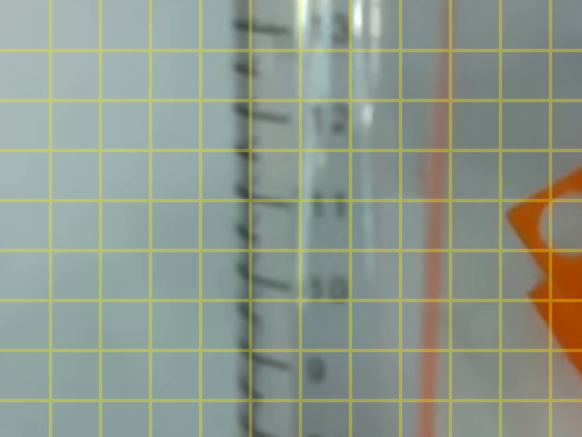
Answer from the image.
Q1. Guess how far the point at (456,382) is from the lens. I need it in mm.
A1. About 334mm

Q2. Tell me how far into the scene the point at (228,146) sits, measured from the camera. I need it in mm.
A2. About 388mm

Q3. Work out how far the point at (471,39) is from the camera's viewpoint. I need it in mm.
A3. About 363mm

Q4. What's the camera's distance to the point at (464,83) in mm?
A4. About 360mm

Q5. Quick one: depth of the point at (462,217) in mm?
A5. About 348mm

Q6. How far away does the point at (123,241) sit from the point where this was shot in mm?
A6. About 386mm

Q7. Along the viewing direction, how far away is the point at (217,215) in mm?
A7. About 382mm

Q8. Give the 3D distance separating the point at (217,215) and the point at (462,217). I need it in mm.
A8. About 73mm

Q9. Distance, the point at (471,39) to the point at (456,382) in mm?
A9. About 93mm

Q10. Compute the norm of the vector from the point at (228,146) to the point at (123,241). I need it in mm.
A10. About 41mm

